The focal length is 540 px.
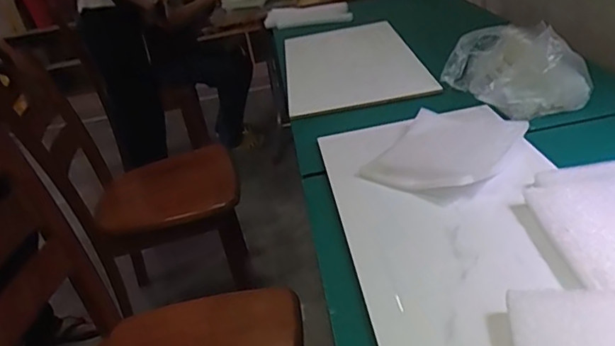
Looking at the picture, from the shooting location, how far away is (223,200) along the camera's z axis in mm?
1569

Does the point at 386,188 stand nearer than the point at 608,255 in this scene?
No

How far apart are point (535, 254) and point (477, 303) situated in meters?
0.10

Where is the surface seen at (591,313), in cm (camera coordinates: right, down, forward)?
(24.4, 12.0, 46.6)

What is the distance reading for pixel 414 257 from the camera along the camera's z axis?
0.61 metres

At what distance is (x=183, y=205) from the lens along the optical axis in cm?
158.7

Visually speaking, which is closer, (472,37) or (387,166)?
(387,166)

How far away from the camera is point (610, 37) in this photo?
4.096 feet

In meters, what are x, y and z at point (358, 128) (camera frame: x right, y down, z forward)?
(0.091, -0.078, 0.960)

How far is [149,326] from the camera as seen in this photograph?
1089 millimetres

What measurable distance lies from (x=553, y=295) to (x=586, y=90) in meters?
0.49

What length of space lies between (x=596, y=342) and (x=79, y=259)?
0.99 m

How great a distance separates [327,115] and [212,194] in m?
0.66

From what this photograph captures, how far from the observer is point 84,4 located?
2.62m

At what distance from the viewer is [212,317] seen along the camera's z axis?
42.66 inches

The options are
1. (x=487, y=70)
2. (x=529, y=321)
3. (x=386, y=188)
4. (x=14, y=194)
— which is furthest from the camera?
(x=14, y=194)

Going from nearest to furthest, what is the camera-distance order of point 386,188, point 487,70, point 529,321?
point 529,321
point 386,188
point 487,70

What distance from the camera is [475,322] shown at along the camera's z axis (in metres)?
0.52

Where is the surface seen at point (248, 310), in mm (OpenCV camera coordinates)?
(-119, 276, 1089)

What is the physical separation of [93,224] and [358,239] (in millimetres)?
1140

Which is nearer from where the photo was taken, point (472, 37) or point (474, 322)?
point (474, 322)

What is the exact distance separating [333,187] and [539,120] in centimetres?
36.9

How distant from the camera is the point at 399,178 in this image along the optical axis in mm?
757
